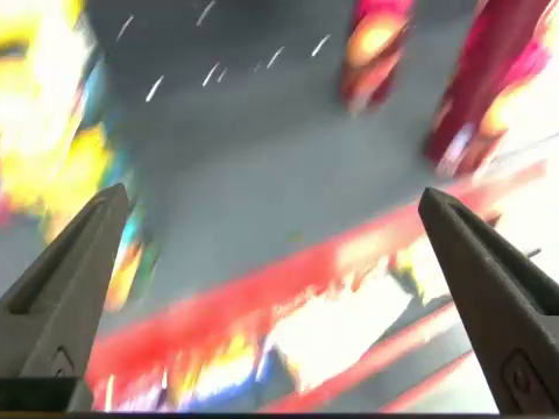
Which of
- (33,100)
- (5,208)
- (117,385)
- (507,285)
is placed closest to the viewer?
(507,285)

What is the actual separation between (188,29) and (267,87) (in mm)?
120

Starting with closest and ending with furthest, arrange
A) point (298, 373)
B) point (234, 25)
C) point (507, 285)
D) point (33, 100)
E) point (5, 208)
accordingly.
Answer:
point (507, 285)
point (33, 100)
point (5, 208)
point (234, 25)
point (298, 373)

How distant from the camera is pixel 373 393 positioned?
2.432ft

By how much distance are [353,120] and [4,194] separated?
1.206 feet

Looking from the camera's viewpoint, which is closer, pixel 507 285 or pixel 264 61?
pixel 507 285

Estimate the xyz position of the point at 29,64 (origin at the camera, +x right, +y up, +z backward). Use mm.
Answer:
(-100, 58, -146)

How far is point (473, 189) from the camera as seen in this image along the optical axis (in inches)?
14.92

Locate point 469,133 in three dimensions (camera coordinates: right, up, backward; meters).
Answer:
(0.171, 0.069, -0.360)

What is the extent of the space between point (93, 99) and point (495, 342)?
0.569 ft

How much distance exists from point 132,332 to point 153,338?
1.5cm

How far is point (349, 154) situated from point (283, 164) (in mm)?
71

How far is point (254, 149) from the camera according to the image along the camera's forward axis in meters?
0.41

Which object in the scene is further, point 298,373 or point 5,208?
point 298,373

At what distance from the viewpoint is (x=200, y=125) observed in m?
0.44

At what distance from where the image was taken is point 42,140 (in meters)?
0.16

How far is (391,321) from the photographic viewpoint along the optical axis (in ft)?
2.35

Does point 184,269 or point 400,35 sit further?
point 400,35

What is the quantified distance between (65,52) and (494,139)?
34.6 centimetres

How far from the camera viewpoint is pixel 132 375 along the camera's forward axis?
265mm

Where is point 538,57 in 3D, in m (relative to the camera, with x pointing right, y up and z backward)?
(0.197, 0.116, -0.309)

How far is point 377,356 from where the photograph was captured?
69.5 cm

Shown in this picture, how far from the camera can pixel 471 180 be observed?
15.03 inches
